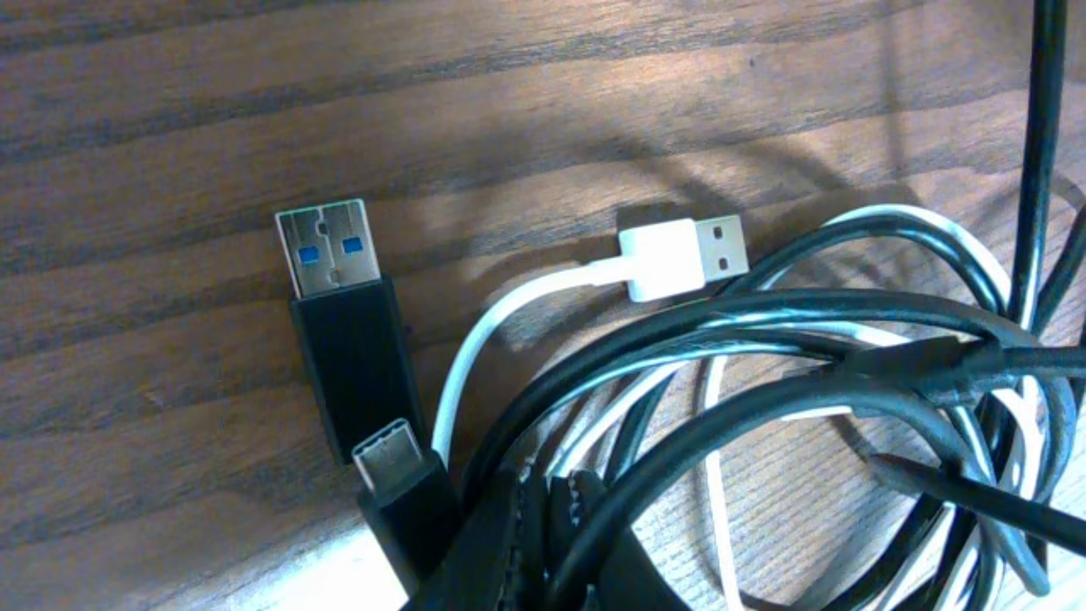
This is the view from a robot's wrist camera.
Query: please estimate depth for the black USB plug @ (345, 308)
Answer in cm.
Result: 8.0
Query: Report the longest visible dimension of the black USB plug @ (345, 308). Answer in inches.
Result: 1.3
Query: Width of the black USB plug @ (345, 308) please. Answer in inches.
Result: 0.6
